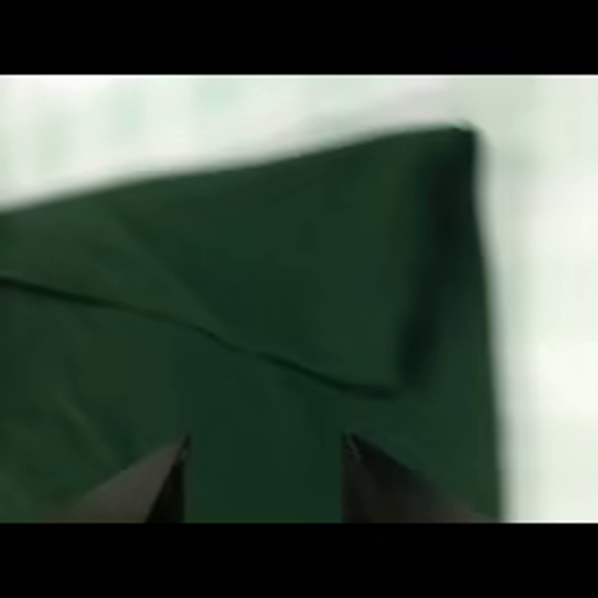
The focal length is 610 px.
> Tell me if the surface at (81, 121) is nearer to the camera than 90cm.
Yes
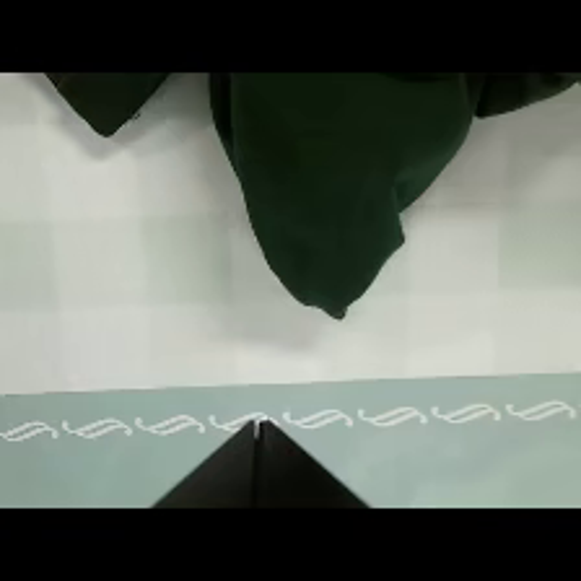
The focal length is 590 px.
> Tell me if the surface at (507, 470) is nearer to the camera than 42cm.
Yes
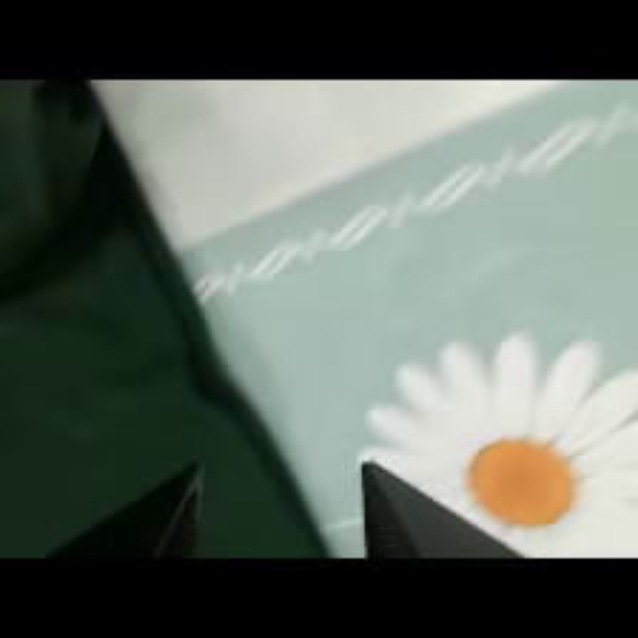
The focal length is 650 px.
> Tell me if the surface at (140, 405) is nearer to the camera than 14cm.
No
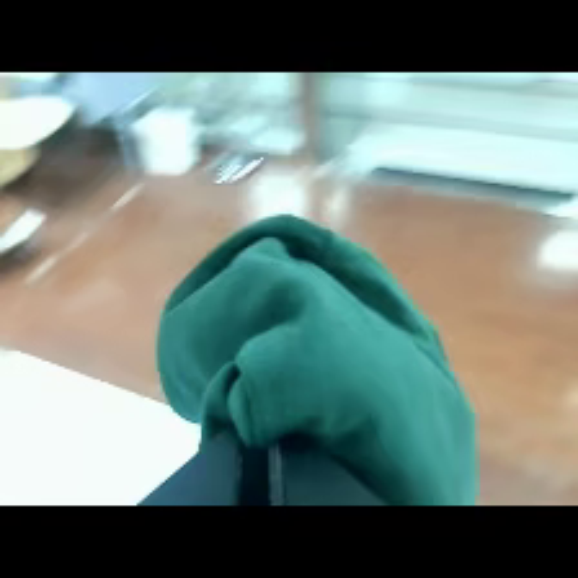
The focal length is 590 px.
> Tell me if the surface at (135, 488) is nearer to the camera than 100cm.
Yes
